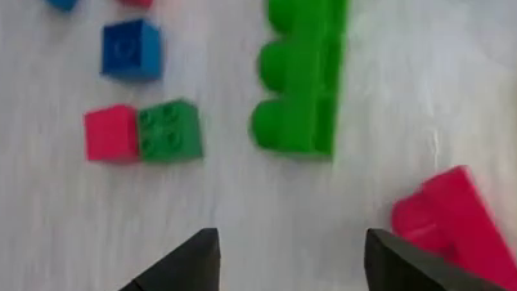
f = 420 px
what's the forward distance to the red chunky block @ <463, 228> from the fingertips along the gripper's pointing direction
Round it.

Something like 0.06 m.

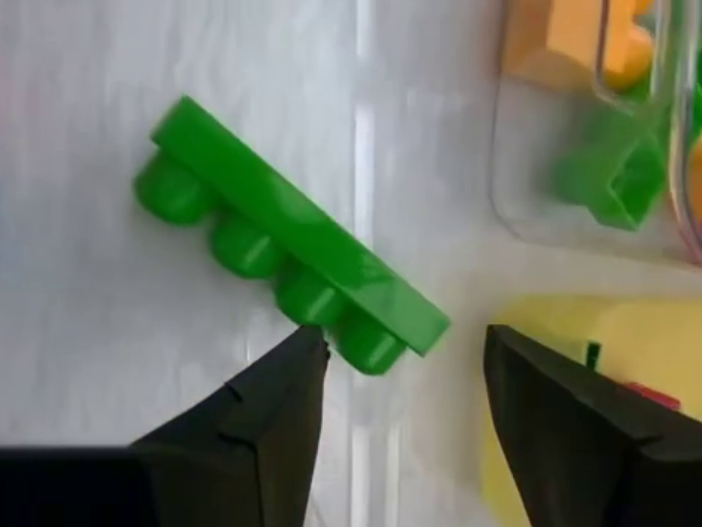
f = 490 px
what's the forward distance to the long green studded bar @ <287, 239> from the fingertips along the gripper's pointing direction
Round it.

Something like 0.07 m.

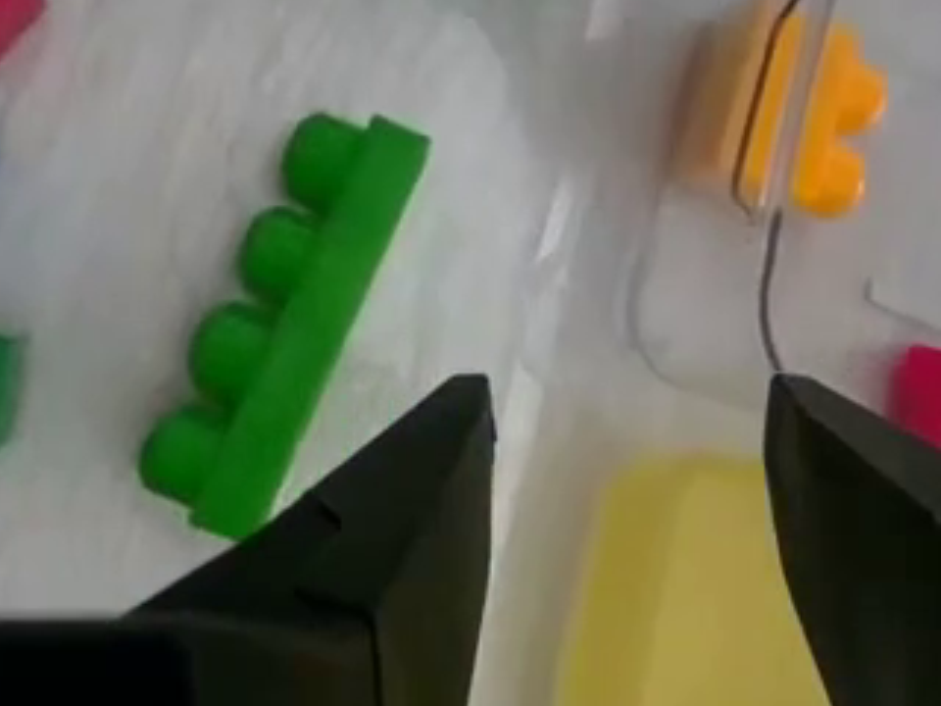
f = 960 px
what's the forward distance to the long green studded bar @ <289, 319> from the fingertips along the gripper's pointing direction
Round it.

Something like 0.15 m.

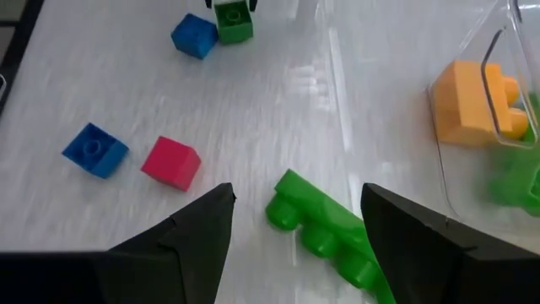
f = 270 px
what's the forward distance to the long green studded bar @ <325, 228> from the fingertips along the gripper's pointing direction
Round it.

Something like 0.06 m.

